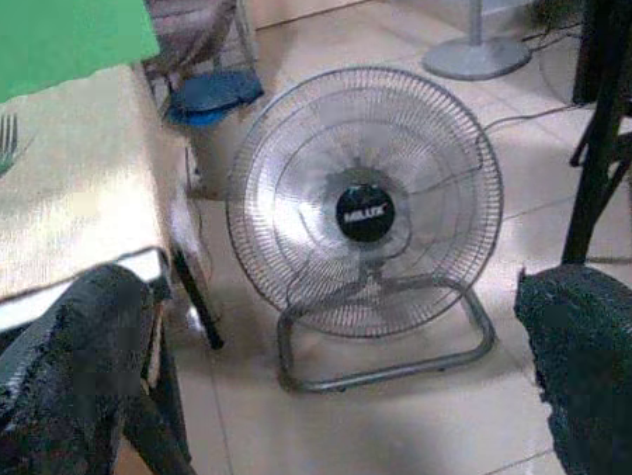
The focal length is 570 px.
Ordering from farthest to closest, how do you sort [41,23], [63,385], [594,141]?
[594,141] > [41,23] > [63,385]

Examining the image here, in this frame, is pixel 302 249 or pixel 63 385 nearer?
pixel 63 385

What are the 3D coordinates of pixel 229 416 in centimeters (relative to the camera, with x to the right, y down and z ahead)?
(-14.7, 30.4, 96.3)

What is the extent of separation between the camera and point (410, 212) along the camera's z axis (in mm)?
831

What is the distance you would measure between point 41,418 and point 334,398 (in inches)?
36.42

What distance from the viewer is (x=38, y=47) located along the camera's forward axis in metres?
0.495

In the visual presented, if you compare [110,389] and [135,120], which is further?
[135,120]

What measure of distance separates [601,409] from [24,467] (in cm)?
7.1

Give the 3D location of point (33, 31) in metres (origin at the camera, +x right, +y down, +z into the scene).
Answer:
(-0.248, -0.180, 0.487)

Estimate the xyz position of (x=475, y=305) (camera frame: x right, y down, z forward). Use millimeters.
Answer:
(287, 123, 1036)

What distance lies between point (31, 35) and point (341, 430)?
704 mm

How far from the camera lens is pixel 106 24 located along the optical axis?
501 mm

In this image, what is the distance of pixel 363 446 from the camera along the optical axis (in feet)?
2.912

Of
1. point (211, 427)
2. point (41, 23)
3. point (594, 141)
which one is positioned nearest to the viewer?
point (41, 23)

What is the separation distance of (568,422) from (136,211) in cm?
28.0

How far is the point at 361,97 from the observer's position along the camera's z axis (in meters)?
0.854

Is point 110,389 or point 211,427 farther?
point 211,427

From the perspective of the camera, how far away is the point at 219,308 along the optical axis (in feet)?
3.838

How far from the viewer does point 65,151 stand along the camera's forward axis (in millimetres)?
401

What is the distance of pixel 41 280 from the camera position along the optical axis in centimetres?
28.5

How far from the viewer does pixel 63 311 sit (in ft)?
0.243

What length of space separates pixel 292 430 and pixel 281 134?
474 millimetres

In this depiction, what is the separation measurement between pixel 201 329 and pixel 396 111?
0.586m
